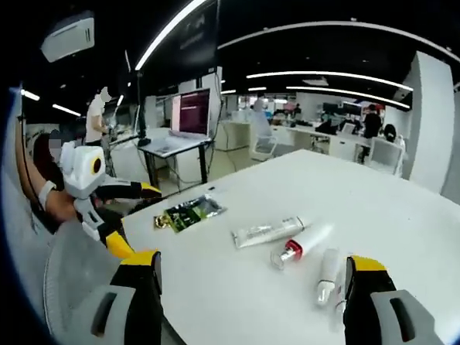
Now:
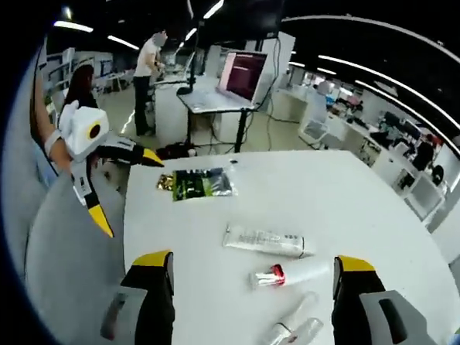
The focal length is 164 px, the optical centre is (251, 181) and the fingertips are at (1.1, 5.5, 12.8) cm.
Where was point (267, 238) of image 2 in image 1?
[270, 228]
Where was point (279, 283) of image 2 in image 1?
[299, 253]
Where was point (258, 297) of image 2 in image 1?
[288, 271]
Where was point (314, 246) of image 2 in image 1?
[309, 218]
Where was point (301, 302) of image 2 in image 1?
[324, 260]
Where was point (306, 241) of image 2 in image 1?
[301, 218]
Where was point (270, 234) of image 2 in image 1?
[271, 225]
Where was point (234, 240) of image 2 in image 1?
[244, 241]
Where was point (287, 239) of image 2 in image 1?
[286, 222]
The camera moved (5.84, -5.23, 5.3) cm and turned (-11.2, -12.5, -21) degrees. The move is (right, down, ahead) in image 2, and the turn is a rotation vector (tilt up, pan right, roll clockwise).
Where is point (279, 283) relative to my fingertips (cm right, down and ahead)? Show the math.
Match in image 1: (299, 253)
Lens distortion: too large to triangulate
Depth by eye ≈ 22.4 cm
Right of the camera ≈ 4.4 cm
Down from the camera ≈ 16.4 cm
From the fingertips = (right, down, depth) - fingertips = (4.4, 16.4, 22.4) - (1.1, 5.5, 12.8) = (3.3, 10.9, 9.6) cm
Between the fingers? no
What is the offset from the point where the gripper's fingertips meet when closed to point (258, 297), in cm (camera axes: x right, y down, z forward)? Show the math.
Match in image 1: (288, 271)
Lens distortion: too large to triangulate
Depth by eye ≈ 22.3 cm
Right of the camera ≈ 1.1 cm
Down from the camera ≈ 19.3 cm
From the fingertips = (right, down, depth) - fingertips = (1.1, 19.3, 22.3) - (1.1, 5.5, 12.8) = (0.0, 13.8, 9.5) cm
Between the fingers? no
